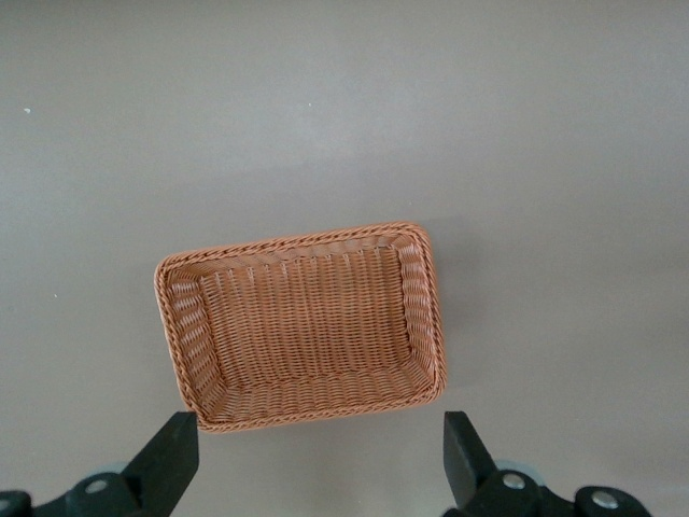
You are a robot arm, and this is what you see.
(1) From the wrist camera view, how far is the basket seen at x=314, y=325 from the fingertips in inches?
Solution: 16.4 inches
